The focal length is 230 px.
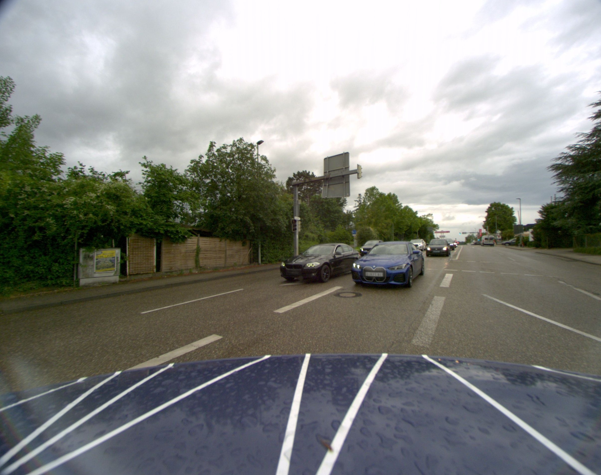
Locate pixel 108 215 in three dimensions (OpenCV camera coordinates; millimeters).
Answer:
(-6764, -789, 8282)

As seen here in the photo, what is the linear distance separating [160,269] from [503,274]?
15454 mm

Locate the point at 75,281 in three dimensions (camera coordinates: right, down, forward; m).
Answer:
(-8.13, 1.62, 8.54)

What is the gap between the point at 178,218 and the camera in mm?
14817

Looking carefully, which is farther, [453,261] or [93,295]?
[453,261]

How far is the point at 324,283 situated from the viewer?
8728mm

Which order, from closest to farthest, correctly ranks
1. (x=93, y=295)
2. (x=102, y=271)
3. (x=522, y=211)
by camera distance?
1. (x=93, y=295)
2. (x=102, y=271)
3. (x=522, y=211)

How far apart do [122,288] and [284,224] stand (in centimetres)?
1008

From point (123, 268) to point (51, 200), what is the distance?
4.71m

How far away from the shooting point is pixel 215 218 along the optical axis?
53.9ft

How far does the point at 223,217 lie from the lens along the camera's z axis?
14152 millimetres

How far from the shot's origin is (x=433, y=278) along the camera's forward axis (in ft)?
28.7

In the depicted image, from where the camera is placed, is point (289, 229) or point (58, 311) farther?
point (289, 229)

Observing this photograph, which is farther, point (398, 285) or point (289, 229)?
point (289, 229)

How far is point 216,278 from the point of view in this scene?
36.7 ft

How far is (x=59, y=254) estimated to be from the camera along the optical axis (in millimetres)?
8292

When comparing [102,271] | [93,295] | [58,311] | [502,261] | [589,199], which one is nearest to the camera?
[58,311]

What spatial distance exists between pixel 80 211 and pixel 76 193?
2.87 ft

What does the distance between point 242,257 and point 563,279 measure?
1551 centimetres

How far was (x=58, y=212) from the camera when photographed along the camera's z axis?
7.67 m

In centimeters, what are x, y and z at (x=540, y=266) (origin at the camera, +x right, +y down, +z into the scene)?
(1277, 155, 1156)

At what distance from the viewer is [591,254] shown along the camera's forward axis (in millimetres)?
16121

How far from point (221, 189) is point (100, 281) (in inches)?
285
